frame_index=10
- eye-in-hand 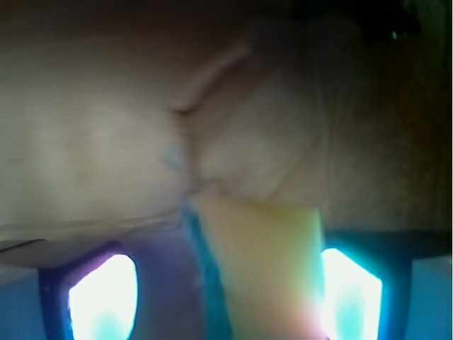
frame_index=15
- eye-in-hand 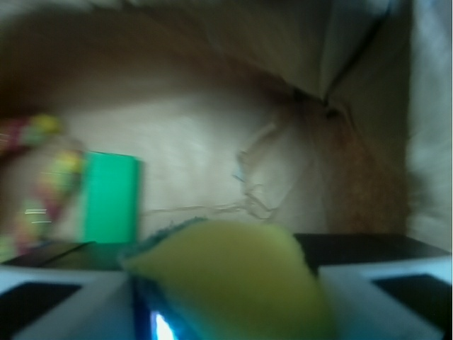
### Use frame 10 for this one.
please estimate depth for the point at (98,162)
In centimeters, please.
About 7.4 cm.

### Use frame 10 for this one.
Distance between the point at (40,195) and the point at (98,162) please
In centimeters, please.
Looks like 2.2 cm.

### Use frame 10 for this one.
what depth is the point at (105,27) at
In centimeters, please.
Roughly 7.4 cm from the viewpoint.

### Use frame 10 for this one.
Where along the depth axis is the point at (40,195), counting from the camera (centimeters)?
About 7.3 cm from the camera.

